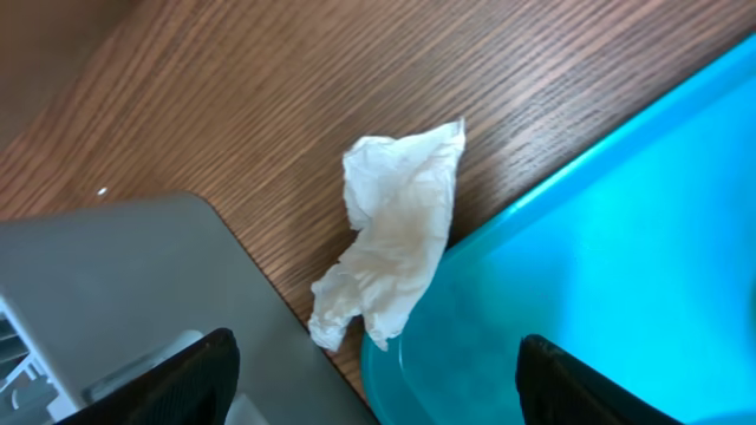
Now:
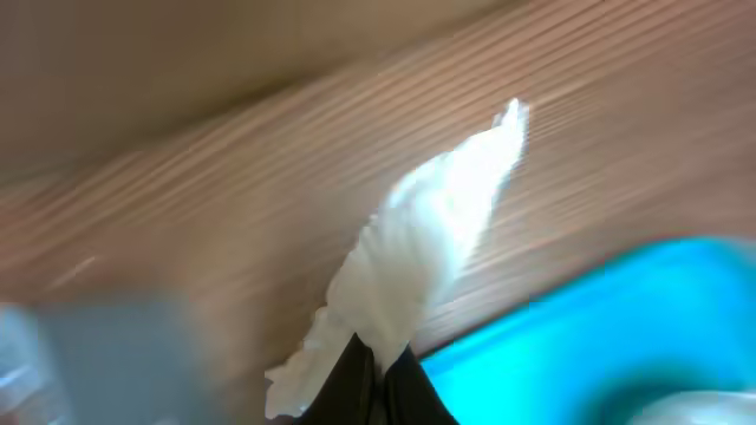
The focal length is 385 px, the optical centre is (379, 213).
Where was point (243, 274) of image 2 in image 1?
[262, 161]
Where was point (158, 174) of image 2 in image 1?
[140, 71]
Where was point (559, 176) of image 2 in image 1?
out of view
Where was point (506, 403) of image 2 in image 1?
[634, 247]
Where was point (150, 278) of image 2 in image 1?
[171, 191]
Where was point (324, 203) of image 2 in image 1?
[330, 44]
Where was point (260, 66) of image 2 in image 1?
out of view
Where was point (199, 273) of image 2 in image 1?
[216, 173]
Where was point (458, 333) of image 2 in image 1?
[549, 169]
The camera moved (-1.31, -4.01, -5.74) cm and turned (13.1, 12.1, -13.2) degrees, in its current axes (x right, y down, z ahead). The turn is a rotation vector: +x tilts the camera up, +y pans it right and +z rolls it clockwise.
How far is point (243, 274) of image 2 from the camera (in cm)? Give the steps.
In image 1: (262, 161)
Lens distortion: small
Without the rotation = (262, 161) rotated by (-13.1, -12.1, 13.2) degrees = (175, 211)
Parallax in x = 175 - 243 = -68 px
Pixels from centre = 175 - 379 = -204 px
Depth = (focal length · move right - pixels from centre · move ahead) / parallax = (385 · (-1.31) - (-204) · (-5.74)) / (-68) = (-504.35 - 1170.96) / (-68) = -1675.31 / (-68) = 24.6 cm
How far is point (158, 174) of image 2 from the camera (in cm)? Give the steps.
In image 1: (140, 71)
Lens distortion: small
Without the rotation = (140, 71) rotated by (-13.1, -12.1, 13.2) degrees = (70, 87)
Parallax in x = 70 - 158 = -88 px
Pixels from centre = 70 - 379 = -309 px
Depth = (focal length · move right - pixels from centre · move ahead) / parallax = (385 · (-1.31) - (-309) · (-5.74)) / (-88) = (-504.35 - 1773.66) / (-88) = -2278.01 / (-88) = 25.9 cm
